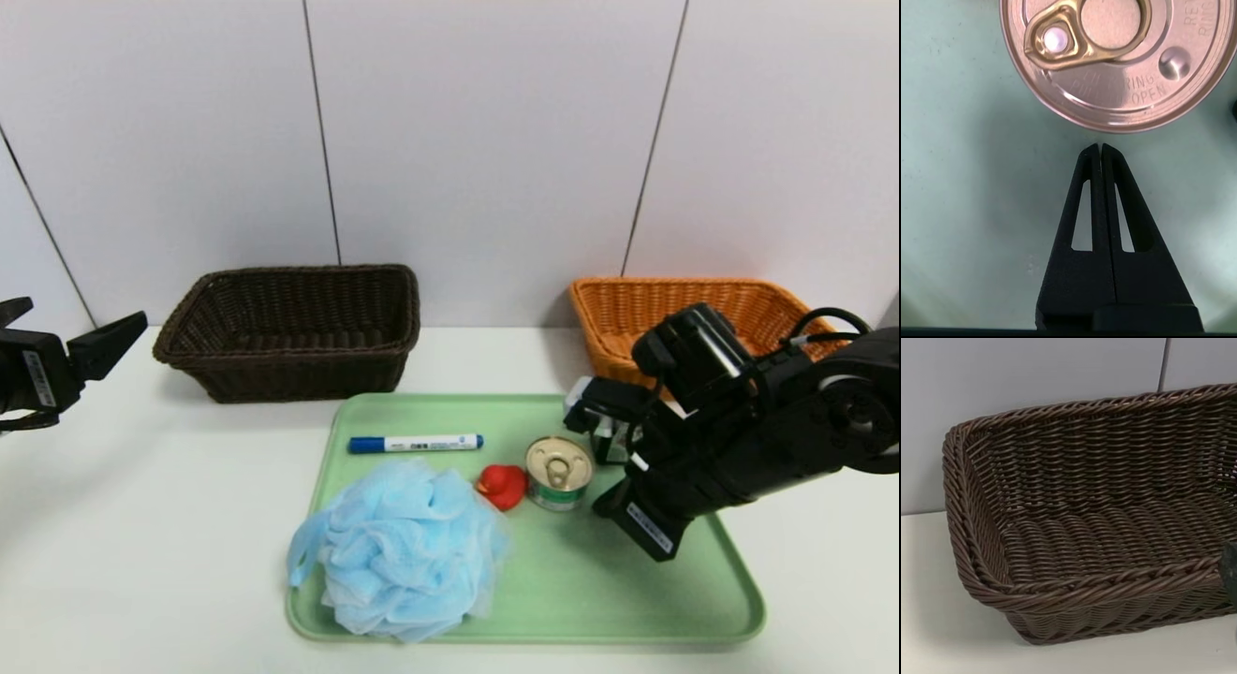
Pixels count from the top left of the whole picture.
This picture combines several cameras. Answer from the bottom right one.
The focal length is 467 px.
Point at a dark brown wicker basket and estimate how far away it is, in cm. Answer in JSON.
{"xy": [1184, 509], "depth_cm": 42.8}
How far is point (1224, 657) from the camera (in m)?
0.334
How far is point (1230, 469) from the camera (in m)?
0.428
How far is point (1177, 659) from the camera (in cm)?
33.6
